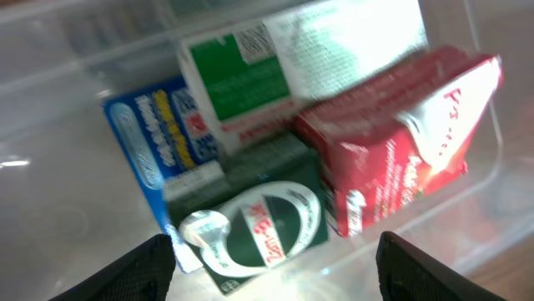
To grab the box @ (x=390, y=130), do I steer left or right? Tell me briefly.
Right, as far as I can tell.
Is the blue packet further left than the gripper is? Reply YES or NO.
YES
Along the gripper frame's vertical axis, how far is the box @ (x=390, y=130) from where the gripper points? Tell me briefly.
Move the gripper 3.2 centimetres up.
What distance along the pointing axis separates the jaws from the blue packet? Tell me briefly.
Looks like 5.4 centimetres.
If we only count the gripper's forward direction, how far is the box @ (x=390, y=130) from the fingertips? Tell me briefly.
Around 3.0 centimetres forward.
